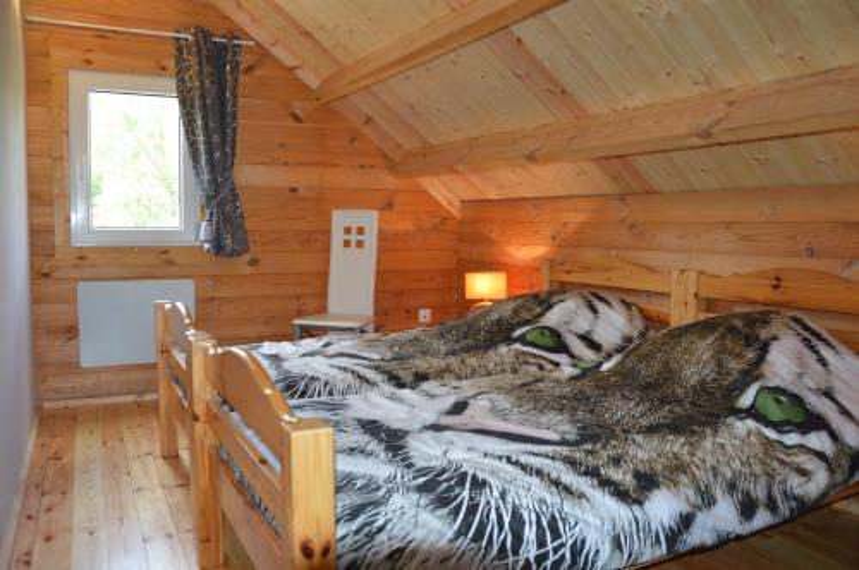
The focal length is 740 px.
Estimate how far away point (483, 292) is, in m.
4.406
